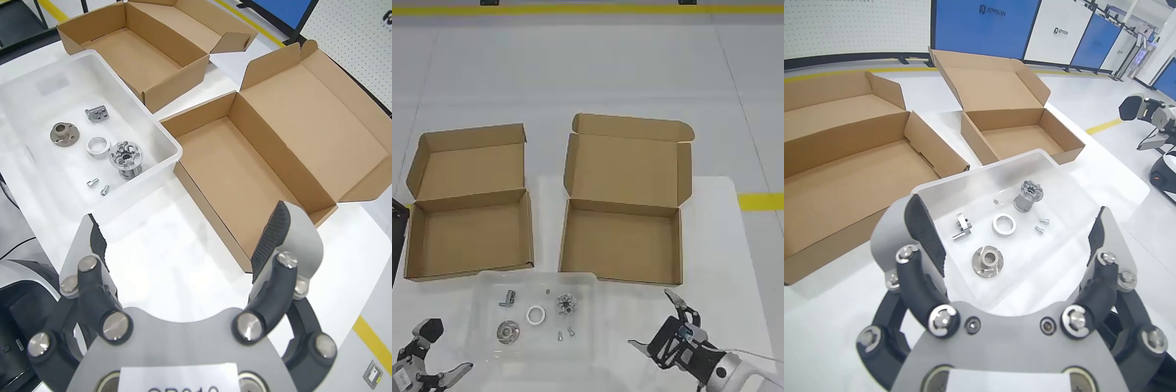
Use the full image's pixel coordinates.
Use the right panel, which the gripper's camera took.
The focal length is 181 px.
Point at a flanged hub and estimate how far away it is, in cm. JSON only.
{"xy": [988, 260], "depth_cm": 33.1}
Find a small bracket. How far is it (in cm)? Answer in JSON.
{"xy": [962, 227], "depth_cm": 34.0}
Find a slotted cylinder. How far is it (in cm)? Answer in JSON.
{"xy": [1027, 194], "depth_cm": 38.9}
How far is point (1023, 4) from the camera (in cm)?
202.1
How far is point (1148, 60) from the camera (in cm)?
426.2
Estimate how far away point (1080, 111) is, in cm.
259.6
